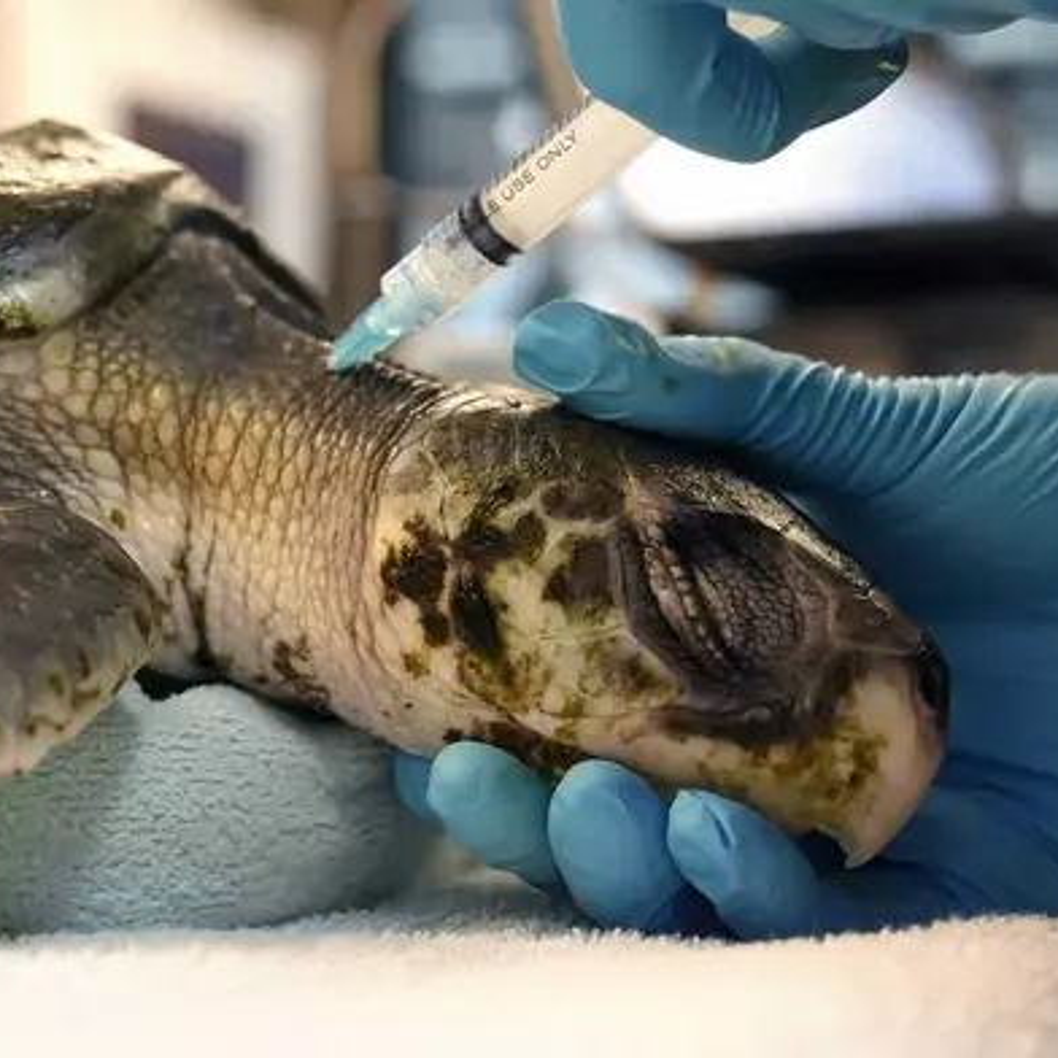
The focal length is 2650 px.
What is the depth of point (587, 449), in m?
0.42
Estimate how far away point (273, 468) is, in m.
0.46
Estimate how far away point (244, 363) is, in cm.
46.8
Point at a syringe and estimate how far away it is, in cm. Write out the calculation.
Position in the image: (495, 228)
Edges: (330, 363), (627, 117)
Size in the image = sqrt((627 - 330)**2 + (363 - 117)**2) = 386 px
Real size ~ 6.0 cm
Depth = focal length * real size / size in the image = 2650 * 6.0 / 386 = 41.2 cm
